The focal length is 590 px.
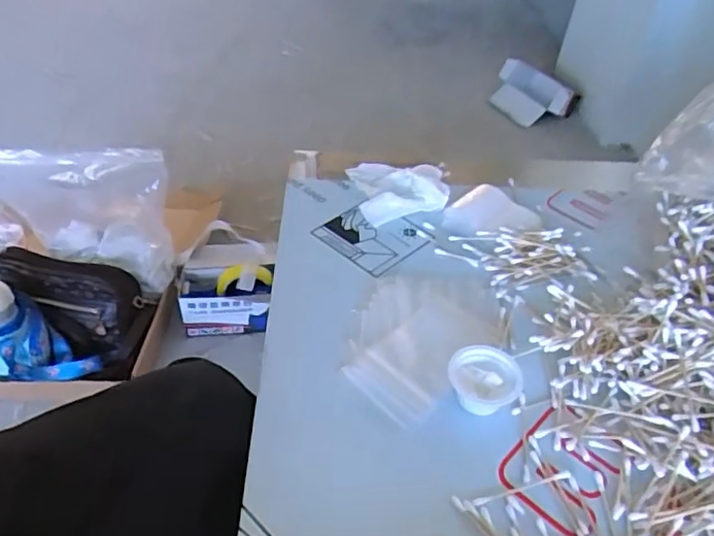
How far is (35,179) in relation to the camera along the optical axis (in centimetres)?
91.1

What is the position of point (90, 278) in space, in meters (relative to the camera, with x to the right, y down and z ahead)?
(-0.435, 0.018, 0.956)

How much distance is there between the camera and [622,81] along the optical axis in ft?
5.334

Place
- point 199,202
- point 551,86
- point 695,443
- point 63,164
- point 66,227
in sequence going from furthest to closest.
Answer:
point 551,86 > point 199,202 > point 66,227 > point 63,164 > point 695,443

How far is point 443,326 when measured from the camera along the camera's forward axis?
0.506 m

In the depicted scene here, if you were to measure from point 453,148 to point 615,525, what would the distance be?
150.7 cm

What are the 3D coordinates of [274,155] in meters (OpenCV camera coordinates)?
(-0.205, -0.281, 1.461)

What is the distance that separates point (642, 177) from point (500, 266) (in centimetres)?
14.6

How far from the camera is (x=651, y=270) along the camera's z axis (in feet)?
1.827

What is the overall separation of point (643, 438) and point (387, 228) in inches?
11.84

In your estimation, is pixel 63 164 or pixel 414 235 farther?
pixel 63 164

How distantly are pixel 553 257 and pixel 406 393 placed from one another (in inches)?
8.39

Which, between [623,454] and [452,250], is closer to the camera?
[623,454]

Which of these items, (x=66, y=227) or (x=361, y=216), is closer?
(x=361, y=216)

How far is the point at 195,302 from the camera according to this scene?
102.4 cm

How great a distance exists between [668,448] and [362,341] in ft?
0.778

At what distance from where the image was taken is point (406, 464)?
1.368 ft

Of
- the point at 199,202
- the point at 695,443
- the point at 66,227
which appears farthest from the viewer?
the point at 199,202

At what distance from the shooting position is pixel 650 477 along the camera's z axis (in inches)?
15.78

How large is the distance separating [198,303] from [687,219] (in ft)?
2.520

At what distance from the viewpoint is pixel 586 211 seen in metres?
0.648

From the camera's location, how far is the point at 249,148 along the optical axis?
1.473 meters

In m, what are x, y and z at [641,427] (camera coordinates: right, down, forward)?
(0.210, 0.117, 0.432)
